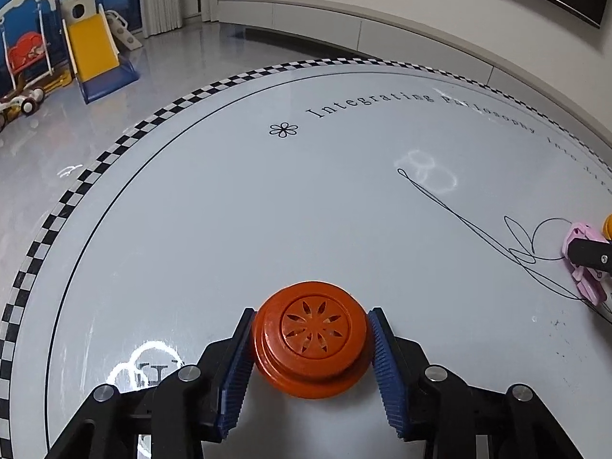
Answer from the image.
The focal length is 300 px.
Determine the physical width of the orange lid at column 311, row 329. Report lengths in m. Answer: About 0.038 m
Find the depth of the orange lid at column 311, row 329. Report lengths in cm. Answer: About 9.1 cm
